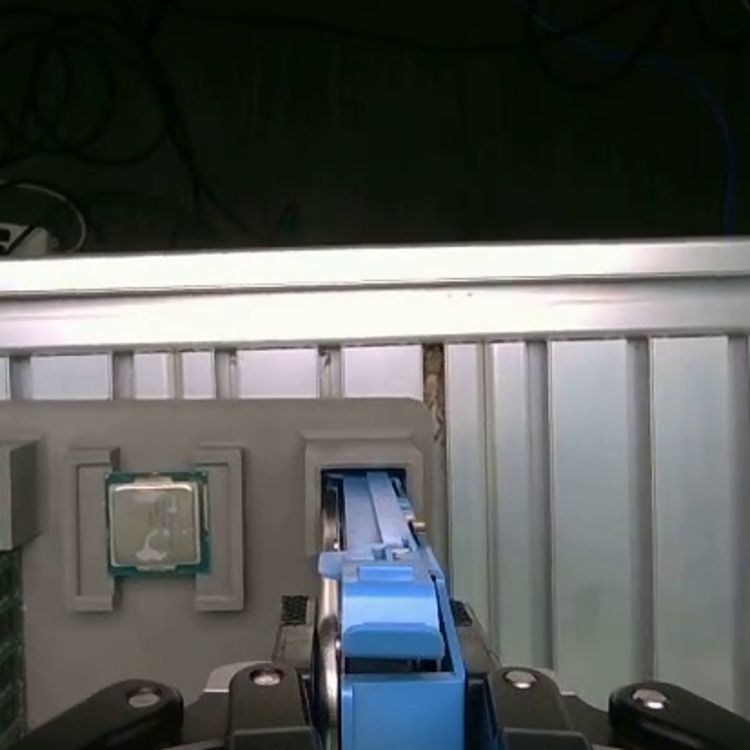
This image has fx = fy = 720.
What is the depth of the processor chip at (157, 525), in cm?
26.4
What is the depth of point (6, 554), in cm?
25.7
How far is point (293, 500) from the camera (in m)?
0.270
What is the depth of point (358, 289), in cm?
27.8
